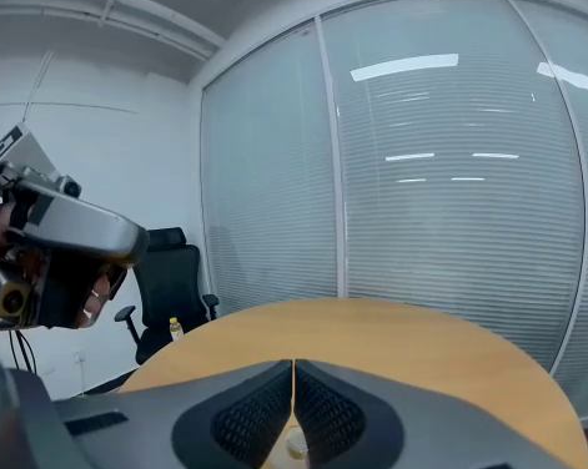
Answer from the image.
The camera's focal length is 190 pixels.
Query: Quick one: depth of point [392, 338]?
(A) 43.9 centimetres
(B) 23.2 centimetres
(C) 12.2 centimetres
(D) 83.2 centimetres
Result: (A)
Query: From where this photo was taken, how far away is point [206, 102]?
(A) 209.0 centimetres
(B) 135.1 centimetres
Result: (B)
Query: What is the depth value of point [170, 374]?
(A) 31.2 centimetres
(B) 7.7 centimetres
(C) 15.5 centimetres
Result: (A)
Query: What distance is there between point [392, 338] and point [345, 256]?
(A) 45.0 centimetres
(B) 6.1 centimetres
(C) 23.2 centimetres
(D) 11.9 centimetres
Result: (A)
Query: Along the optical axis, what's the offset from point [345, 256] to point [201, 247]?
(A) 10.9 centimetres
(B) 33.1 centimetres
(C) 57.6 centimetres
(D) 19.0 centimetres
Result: (C)
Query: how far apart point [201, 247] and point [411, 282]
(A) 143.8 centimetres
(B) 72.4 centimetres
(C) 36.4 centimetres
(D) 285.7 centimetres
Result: (A)
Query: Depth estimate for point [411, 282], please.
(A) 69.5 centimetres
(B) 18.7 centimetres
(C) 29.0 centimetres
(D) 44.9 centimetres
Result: (A)
